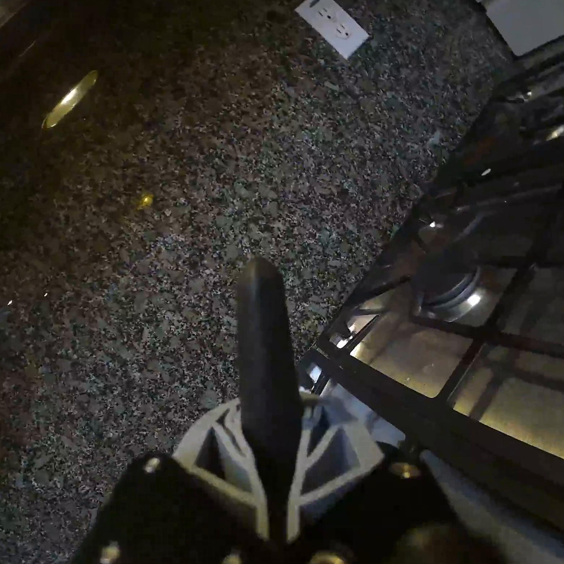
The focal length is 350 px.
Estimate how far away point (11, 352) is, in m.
0.428
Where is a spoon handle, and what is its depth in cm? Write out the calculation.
Pixel: (267, 369)
Edges: (240, 402), (300, 397)
Span in pixels = sqrt((300 - 240)^2 + (402 - 397)^2) = 60 px
Real span: about 1.8 cm
Distance from the camera = focal length * real span / span in pixels = 350 * 1.8 / 60 = 10.5 cm
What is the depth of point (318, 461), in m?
0.086
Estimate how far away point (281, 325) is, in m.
0.110
